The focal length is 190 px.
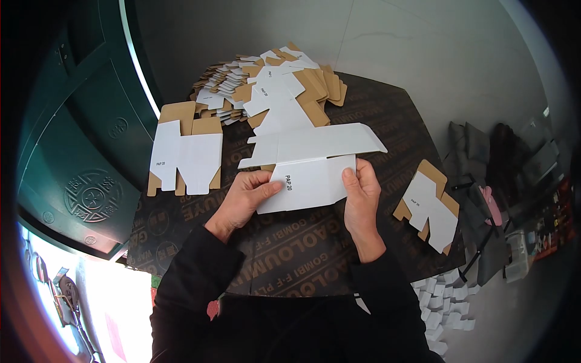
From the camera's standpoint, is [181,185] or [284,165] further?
[181,185]

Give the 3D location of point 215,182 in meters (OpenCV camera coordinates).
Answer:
(-0.186, -0.002, 0.376)

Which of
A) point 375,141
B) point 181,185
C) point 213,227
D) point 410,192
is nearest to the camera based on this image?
point 213,227

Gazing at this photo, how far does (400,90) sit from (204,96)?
0.812 m

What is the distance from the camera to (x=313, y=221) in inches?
14.94

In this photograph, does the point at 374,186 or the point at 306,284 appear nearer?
the point at 374,186

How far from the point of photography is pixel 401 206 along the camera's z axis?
1.372 feet

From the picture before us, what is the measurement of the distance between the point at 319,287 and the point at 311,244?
89 mm

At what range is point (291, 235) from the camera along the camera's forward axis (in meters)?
0.359

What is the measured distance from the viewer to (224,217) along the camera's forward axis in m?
0.269

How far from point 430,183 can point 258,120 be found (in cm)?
50.9

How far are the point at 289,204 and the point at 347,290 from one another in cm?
20.8

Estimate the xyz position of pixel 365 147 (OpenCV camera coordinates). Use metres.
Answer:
(0.108, -0.061, 0.296)

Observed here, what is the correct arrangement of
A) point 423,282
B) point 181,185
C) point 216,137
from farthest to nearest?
point 423,282
point 216,137
point 181,185

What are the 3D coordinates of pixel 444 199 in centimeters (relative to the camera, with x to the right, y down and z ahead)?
(42.4, 4.5, 43.0)

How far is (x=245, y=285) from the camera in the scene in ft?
0.981

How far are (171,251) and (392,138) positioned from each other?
0.669 metres

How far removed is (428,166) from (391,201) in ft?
0.706

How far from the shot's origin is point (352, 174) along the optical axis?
0.979 ft

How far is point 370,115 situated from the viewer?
566 millimetres

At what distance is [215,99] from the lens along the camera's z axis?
0.444m

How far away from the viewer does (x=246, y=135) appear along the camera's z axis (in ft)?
1.479

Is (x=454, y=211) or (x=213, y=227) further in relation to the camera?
(x=454, y=211)
